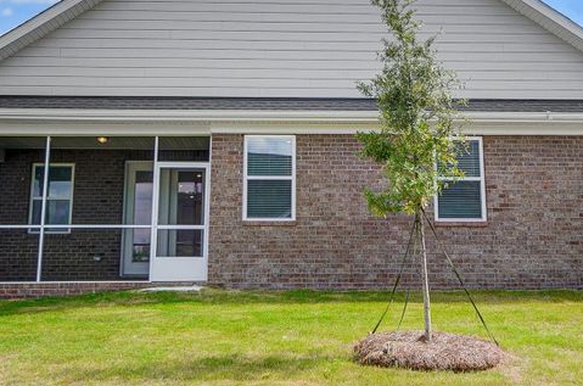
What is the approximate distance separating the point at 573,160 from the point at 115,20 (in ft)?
30.1

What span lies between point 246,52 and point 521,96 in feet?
17.8

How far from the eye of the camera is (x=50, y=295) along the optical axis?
11648mm

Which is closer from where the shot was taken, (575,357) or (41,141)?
(575,357)

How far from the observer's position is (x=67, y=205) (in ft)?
47.0

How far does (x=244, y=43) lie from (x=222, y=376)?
811cm

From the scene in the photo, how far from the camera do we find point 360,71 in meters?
12.6

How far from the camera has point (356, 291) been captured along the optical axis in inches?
455

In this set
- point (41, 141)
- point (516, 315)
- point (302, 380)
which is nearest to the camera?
point (302, 380)

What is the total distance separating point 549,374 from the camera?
6.00 m

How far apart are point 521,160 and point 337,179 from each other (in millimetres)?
3383

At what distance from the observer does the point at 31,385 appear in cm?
603

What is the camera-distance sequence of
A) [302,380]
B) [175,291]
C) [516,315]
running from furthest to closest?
[175,291] > [516,315] > [302,380]

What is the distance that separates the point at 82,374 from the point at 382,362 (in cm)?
280

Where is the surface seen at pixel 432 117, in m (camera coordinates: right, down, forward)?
(1.51, -0.81, 6.92)

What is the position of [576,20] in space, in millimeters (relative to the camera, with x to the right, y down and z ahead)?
(5557, -3366, 12354)

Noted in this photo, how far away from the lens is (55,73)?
42.0ft

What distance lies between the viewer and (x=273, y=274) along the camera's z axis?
465 inches

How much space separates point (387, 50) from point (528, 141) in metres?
5.93

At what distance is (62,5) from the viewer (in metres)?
12.6

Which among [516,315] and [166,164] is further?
[166,164]

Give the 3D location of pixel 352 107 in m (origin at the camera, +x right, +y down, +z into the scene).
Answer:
(1.11, -1.56, 11.83)

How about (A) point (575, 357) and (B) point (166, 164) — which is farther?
(B) point (166, 164)
